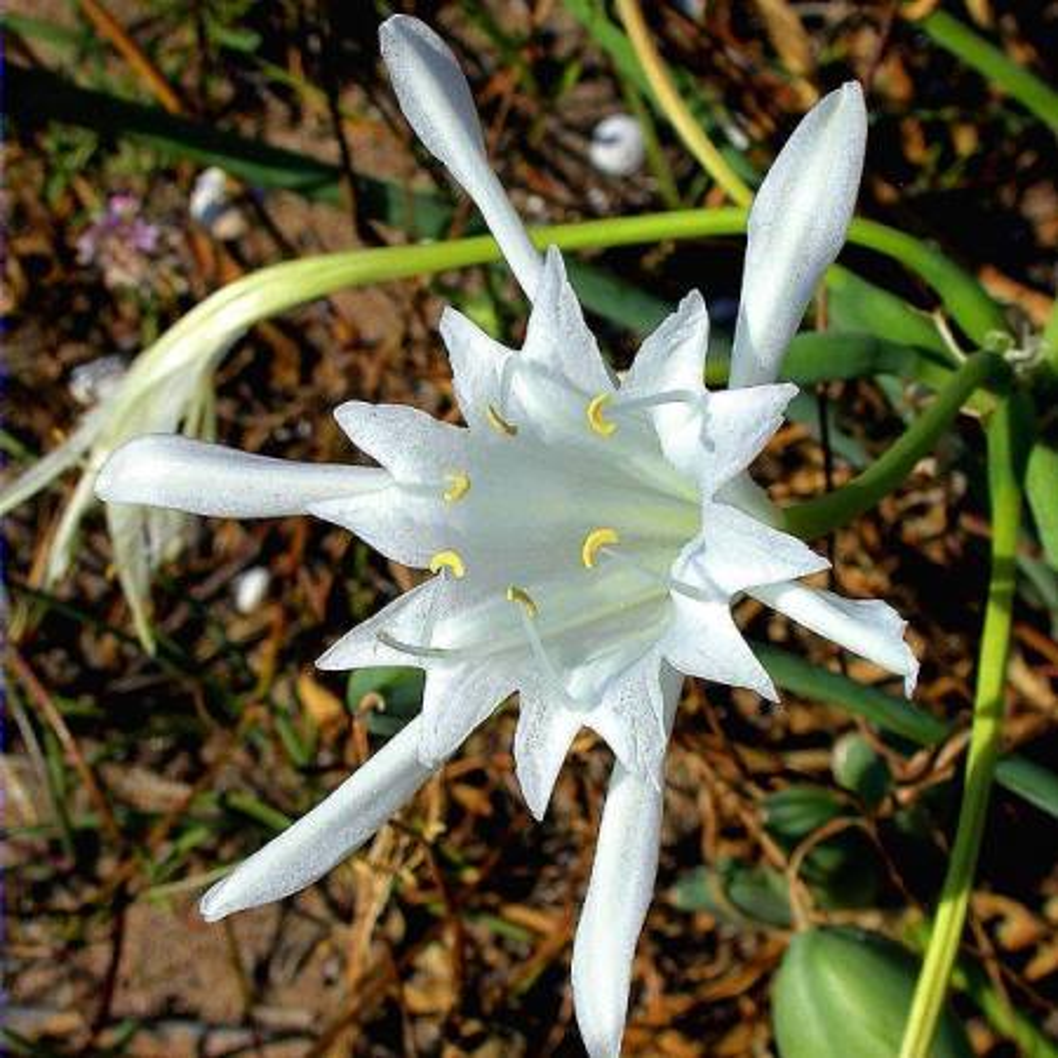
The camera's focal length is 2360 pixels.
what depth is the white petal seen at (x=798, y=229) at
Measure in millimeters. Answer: about 358 mm
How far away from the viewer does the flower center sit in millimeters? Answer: about 389 mm
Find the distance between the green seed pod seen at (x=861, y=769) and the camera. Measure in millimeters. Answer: about 479 mm
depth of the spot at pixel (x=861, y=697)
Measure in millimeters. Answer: about 441 mm
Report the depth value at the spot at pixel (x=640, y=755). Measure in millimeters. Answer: about 351 mm
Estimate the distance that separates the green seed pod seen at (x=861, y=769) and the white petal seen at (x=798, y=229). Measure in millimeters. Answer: about 155 mm
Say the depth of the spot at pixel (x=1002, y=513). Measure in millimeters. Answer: about 420 mm
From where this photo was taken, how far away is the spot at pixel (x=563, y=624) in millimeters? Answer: about 379 mm
